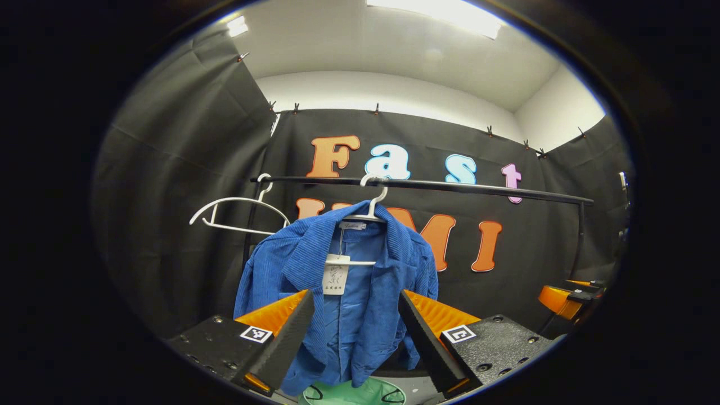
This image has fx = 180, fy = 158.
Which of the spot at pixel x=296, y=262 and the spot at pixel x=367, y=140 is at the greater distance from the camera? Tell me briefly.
It would be the spot at pixel x=367, y=140.
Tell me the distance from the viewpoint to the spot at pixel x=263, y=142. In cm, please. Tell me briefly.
Roughly 87.5 centimetres from the viewpoint.
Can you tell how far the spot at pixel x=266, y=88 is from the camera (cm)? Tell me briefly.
Looks like 148.4 centimetres.
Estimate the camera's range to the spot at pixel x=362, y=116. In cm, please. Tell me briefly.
I'd say 93.2 centimetres.
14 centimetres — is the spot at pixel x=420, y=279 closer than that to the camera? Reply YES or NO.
NO
